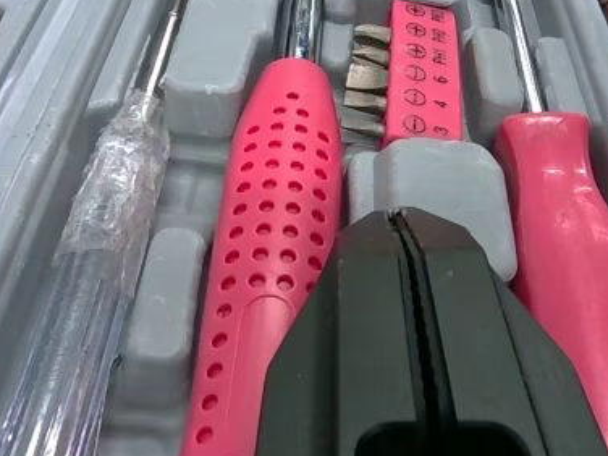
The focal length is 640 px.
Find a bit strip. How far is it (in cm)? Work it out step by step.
Location: (400, 71)
Endpoints: (348, 74), (459, 67)
Span in pixels = sqrt((459 - 348)^2 + (74 - 67)^2) = 111 px
Real span: about 2.4 cm
Distance = focal length * real span / span in pixels = 640 * 2.4 / 111 = 13.8 cm
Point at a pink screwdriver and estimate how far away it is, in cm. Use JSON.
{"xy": [584, 274], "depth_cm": 10.4}
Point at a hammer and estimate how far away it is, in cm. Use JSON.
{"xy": [274, 209], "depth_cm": 10.4}
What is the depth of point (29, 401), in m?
0.085
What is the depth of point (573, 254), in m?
0.107
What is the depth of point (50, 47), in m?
0.118
